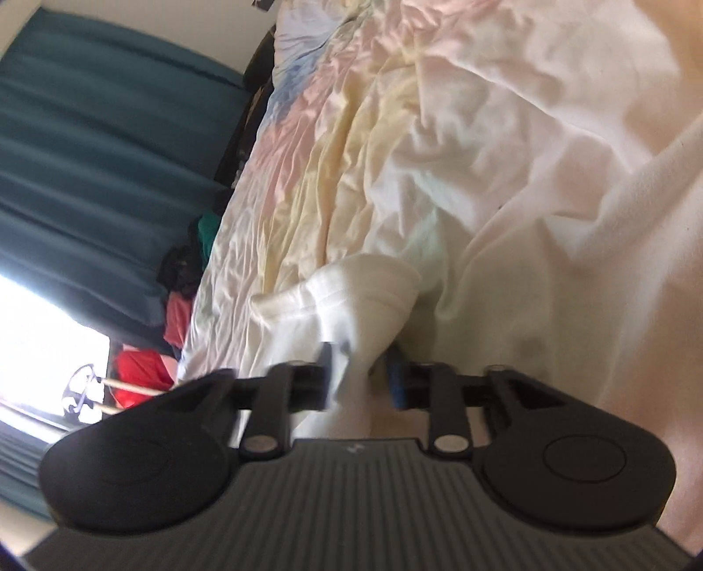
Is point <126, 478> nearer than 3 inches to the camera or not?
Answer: Yes.
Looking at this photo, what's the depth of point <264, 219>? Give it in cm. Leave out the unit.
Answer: 46.8
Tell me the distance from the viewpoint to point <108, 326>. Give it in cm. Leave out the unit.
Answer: 125.6
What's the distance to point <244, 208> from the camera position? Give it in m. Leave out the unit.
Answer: 0.589
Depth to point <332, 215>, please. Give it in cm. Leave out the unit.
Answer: 31.1
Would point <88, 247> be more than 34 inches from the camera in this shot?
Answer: Yes.
